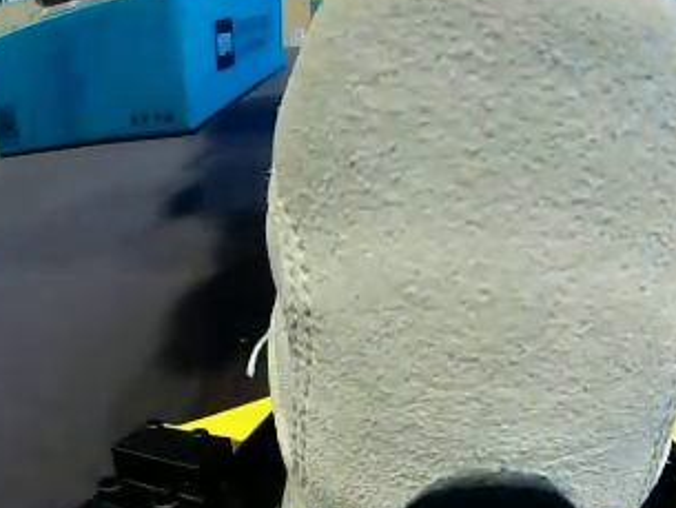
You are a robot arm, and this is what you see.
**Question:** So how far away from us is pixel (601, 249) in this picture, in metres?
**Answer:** 0.057 metres.

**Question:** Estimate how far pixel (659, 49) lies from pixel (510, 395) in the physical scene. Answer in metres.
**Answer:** 0.055 metres.

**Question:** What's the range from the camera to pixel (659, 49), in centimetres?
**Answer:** 4.9 centimetres.

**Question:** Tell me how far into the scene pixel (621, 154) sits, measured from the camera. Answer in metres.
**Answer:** 0.053 metres.

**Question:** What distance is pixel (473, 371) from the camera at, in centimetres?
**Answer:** 6.4 centimetres.

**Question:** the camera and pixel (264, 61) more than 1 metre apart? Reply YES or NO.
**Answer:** NO.

